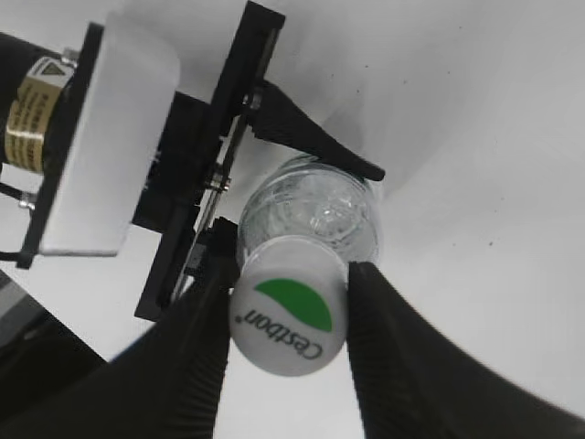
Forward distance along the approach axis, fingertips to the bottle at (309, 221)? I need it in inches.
Approx. 1.9 inches.
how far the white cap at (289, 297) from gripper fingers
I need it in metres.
Approx. 0.011 metres.
